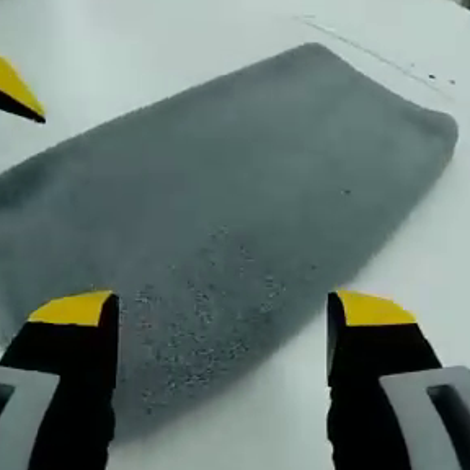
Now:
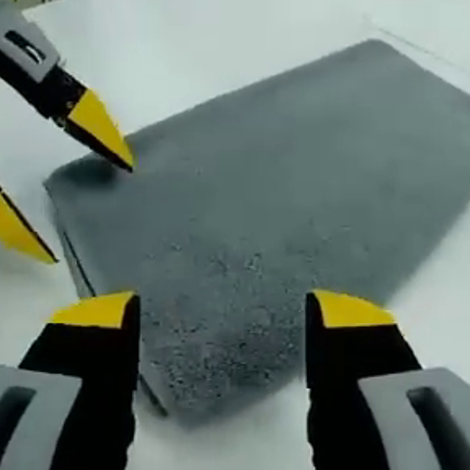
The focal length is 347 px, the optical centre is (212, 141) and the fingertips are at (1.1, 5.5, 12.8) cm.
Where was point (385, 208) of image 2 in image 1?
[323, 214]
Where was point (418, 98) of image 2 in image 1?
[361, 105]
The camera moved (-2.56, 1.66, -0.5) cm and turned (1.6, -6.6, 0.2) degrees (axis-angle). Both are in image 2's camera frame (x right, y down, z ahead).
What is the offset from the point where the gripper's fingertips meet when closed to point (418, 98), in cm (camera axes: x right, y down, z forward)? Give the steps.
Same point in image 1: (361, 105)
Lens distortion: too large to triangulate
Estimated depth ≈ 28.3 cm
Right of the camera ≈ 19.4 cm
Down from the camera ≈ -4.0 cm
From the fingertips = (right, down, depth) - fingertips = (19.4, -4.0, 28.3) - (1.1, 5.5, 12.8) = (18.3, -9.5, 15.5) cm
Between the fingers? no
